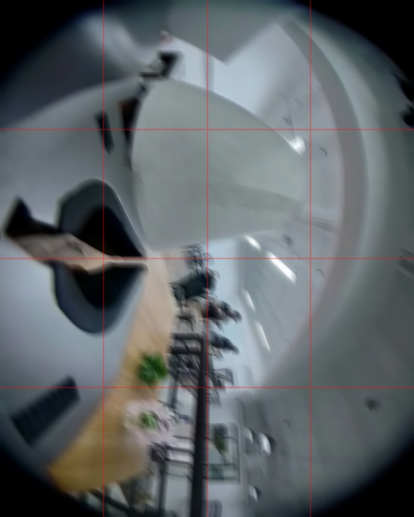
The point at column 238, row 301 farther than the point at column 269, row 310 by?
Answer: Around 1.33 m
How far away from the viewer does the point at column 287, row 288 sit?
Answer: Around 3.82 m
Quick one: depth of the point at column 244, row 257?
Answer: Around 6.08 m
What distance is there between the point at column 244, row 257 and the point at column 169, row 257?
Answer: Around 4.10 m
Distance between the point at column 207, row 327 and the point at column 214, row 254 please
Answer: Around 4.04 m
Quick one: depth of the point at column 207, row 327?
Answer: Around 2.40 m
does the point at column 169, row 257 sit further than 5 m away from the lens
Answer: Nope
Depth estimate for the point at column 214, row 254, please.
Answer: Around 6.02 m
